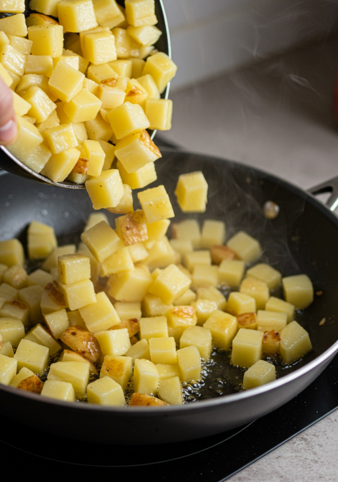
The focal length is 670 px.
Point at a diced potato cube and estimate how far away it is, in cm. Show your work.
Location: (24, 139)
Edges: (20, 159), (28, 122)
Span in pixels = sqrt((28 - 20)^2 + (159 - 122)^2) = 38 px
Real span: about 2.1 cm
Distance from the camera = focal length * real span / span in pixels = 670 * 2.1 / 38 = 37.0 cm
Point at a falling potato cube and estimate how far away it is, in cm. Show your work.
Location: (192, 192)
Edges: (191, 172), (193, 212)
Span in pixels = sqrt((193 - 191)^2 + (212 - 172)^2) = 40 px
Real span: about 2.8 cm
Distance from the camera = focal length * real span / span in pixels = 670 * 2.8 / 40 = 46.9 cm
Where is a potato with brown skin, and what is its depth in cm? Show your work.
Location: (82, 342)
Edges: (65, 329), (99, 355)
Span in pixels = sqrt((99 - 65)^2 + (355 - 329)^2) = 43 px
Real span: about 2.7 cm
Distance from the camera = focal length * real span / span in pixels = 670 * 2.7 / 43 = 42.1 cm
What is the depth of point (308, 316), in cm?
47.4
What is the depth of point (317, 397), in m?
0.41
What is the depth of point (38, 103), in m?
0.38
